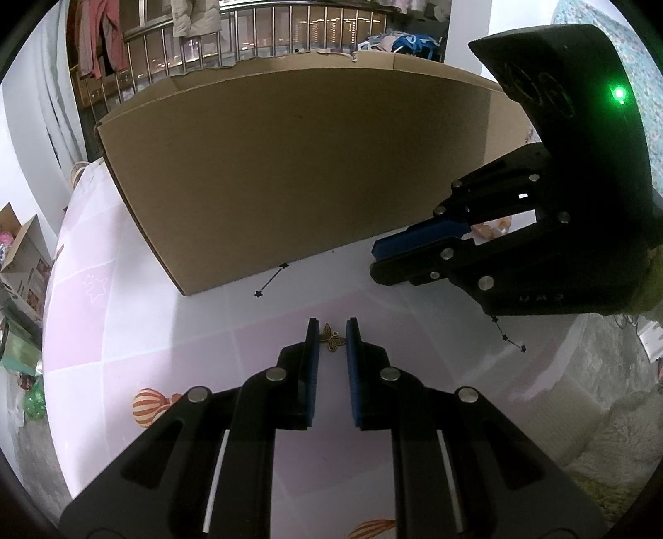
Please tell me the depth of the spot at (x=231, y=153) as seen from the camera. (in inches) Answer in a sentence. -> In camera coordinates, the spot at (x=231, y=153) has a depth of 3.6 inches.
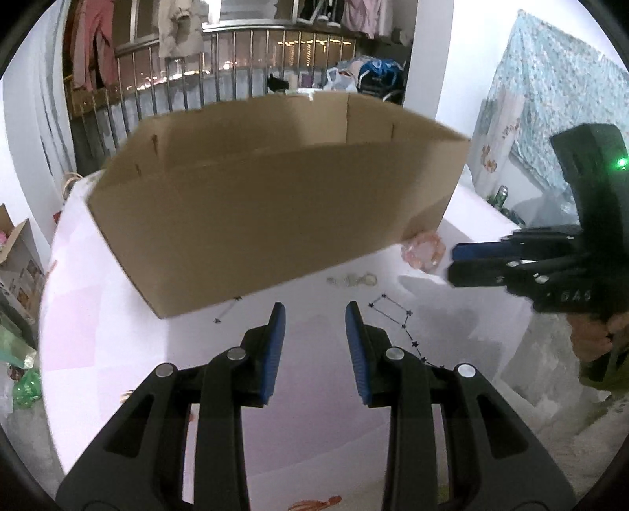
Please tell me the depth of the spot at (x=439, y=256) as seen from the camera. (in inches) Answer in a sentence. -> In camera coordinates, the spot at (x=439, y=256) has a depth of 8.6 inches.
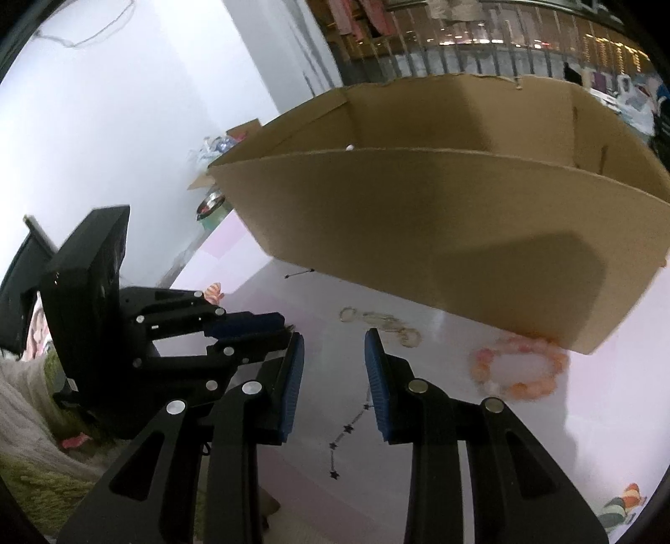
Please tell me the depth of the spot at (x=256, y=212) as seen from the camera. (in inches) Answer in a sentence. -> In camera coordinates, the spot at (x=256, y=212) has a depth of 7.7 inches.
